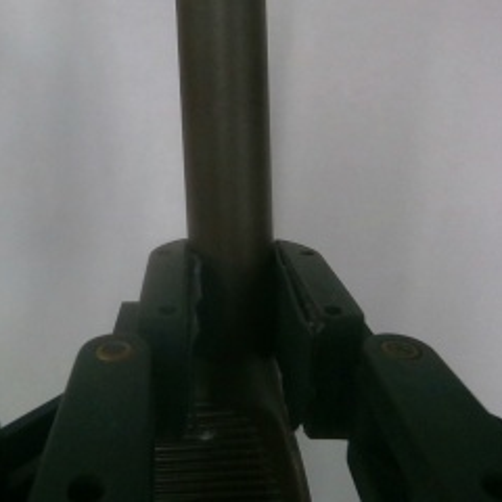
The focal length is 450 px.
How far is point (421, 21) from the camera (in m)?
0.185
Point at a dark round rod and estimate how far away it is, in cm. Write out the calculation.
Pixel: (222, 44)
Edges: (186, 178), (268, 175)
Span in pixels = √((268 − 186)² + (178 − 175)²) = 82 px
Actual span ≈ 1.5 cm
Depth = focal length × actual span ÷ span in pixels = 450 × 1.5 ÷ 82 = 8.2 cm
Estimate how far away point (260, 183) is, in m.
0.082
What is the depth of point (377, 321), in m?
0.172
